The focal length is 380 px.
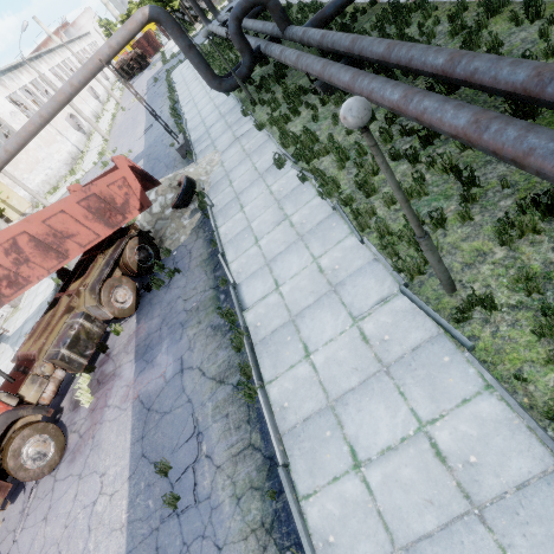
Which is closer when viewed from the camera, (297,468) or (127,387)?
(297,468)

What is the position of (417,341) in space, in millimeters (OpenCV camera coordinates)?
(2066, 952, 5770)

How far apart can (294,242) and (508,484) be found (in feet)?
19.6

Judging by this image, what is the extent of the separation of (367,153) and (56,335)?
370 inches

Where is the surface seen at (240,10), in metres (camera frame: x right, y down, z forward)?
(-1.49, -10.77, 14.94)

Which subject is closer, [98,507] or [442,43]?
[98,507]

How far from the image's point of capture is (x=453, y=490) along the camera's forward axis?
4.45 m

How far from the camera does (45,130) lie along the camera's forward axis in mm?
35285

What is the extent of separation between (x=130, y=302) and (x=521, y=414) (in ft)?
32.7

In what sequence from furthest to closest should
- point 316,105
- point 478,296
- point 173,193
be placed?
point 173,193, point 316,105, point 478,296

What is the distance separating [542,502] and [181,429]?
577cm

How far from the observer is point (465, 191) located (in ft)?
21.3

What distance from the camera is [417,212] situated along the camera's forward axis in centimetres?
675

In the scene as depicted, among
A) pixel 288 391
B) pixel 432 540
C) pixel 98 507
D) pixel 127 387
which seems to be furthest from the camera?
pixel 127 387

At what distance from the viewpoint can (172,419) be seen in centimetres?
779

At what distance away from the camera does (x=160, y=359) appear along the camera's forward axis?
30.4 feet

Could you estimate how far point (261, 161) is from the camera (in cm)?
1255

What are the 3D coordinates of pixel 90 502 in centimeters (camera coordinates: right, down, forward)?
(-386, 463, 774)

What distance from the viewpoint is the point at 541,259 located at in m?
5.44

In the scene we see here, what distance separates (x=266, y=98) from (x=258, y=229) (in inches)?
336

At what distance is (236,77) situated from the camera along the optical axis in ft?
50.9

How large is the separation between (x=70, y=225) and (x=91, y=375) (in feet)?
14.2

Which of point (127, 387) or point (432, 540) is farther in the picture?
point (127, 387)
